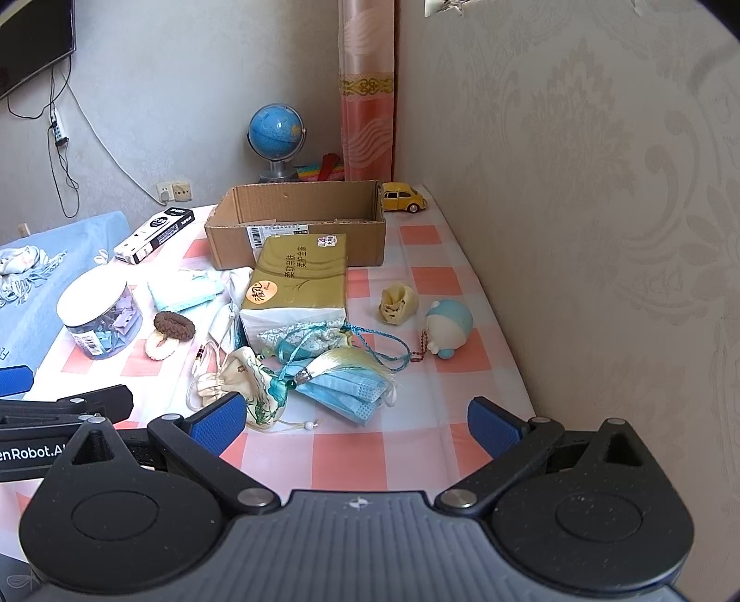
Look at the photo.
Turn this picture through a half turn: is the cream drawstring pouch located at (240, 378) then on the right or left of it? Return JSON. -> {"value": "right"}
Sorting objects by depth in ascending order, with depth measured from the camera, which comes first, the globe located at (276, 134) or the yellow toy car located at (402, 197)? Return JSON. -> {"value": "the yellow toy car"}
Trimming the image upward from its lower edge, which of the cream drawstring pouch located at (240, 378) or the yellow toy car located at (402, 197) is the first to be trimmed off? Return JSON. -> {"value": "the cream drawstring pouch"}
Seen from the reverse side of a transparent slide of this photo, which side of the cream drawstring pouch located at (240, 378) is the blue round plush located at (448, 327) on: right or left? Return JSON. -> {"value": "left"}
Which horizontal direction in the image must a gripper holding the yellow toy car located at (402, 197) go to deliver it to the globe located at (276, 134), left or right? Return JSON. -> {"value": "left"}
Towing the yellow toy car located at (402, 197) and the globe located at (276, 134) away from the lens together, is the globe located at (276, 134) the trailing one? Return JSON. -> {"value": "no"}
